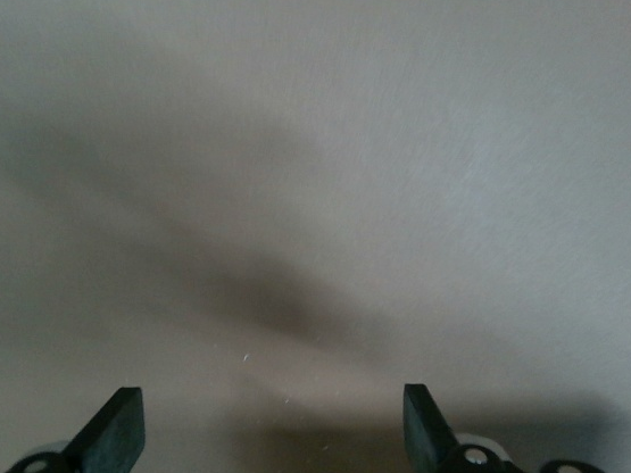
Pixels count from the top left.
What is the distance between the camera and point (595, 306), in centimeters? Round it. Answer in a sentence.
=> From the lens, point (595, 306) is about 21 centimeters away.
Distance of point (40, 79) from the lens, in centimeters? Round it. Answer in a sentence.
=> The camera is separated from point (40, 79) by 17 centimeters.
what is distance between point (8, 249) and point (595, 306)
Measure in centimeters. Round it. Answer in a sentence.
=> Taking depth into account, point (8, 249) and point (595, 306) are 27 centimeters apart.
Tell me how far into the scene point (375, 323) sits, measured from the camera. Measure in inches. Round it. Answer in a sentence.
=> From the lens, point (375, 323) is about 8 inches away.
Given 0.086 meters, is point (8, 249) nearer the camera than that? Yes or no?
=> no
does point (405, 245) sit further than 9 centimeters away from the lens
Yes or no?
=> yes
